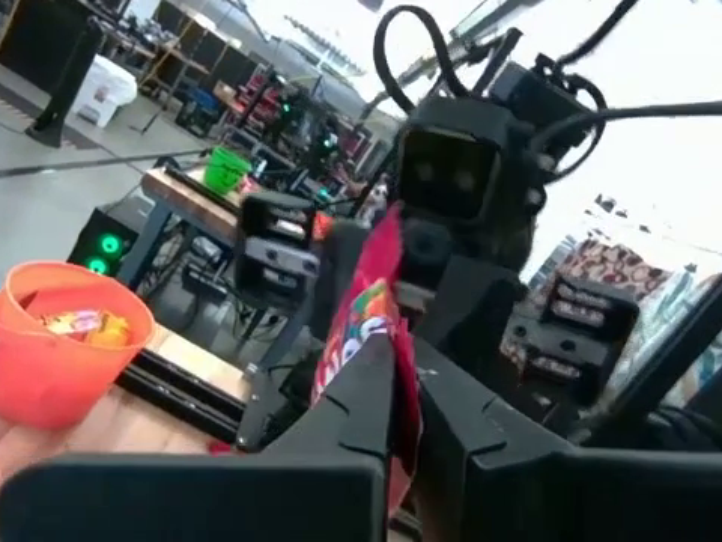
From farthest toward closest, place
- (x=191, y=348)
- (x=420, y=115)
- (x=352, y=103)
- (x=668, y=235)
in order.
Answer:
(x=352, y=103) → (x=668, y=235) → (x=191, y=348) → (x=420, y=115)

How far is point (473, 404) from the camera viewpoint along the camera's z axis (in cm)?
7.1

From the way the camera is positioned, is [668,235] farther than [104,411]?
Yes

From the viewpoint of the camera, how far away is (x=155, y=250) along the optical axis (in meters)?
1.782

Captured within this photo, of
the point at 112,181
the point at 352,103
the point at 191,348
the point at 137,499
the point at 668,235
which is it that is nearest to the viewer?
the point at 137,499

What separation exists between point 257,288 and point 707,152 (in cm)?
374.5

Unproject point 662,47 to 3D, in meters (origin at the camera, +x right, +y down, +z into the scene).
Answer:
(1.949, -1.445, 3.163)

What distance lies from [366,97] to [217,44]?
154.7 centimetres

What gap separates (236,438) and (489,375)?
47.4cm

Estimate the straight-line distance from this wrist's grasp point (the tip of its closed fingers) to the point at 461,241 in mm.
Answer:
130

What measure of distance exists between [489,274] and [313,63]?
4.970 m

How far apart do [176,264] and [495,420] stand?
266.9 centimetres

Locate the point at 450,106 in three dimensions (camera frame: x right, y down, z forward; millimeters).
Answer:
(41, -76, 225)

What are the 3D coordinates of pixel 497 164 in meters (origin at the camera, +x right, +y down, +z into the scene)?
(0.059, -0.046, 0.212)

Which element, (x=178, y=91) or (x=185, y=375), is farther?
(x=178, y=91)

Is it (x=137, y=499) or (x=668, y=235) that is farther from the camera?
(x=668, y=235)

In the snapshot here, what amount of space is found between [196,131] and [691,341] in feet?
16.503

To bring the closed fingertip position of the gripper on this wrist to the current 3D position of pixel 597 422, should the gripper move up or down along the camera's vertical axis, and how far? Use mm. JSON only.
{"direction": "down", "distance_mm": 182}

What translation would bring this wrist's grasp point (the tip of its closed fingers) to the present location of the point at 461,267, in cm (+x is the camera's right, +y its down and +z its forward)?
(3.3, -2.2, 9.6)

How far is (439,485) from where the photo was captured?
0.235 feet

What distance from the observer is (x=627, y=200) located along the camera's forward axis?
10.952 ft

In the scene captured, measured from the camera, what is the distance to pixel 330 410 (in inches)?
2.70

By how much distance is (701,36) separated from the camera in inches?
119.68

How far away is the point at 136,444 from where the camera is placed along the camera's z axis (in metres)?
0.524

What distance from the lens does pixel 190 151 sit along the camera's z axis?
16.176ft

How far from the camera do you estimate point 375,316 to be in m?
0.116

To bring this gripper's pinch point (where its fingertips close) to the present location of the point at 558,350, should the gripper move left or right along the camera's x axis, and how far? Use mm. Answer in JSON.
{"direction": "right", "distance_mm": 77}
